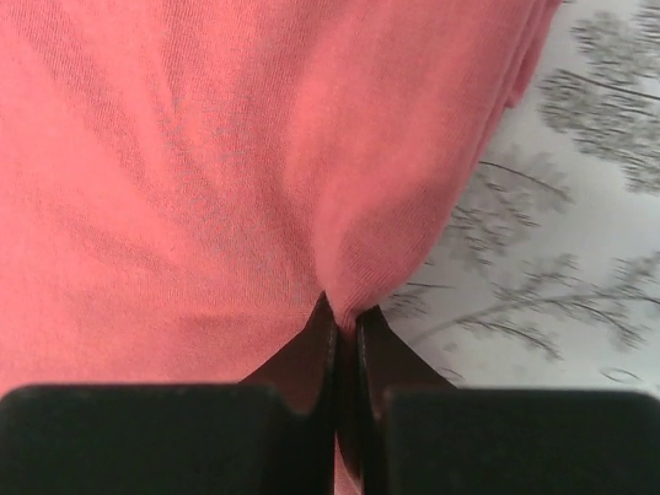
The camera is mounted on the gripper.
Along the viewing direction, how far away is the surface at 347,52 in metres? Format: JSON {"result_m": 0.127}
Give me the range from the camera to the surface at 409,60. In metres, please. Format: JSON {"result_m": 0.119}
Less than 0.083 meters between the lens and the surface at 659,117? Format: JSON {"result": false}
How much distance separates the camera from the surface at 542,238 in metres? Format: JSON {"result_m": 0.146}
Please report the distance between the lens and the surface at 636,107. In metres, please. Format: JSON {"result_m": 0.126}
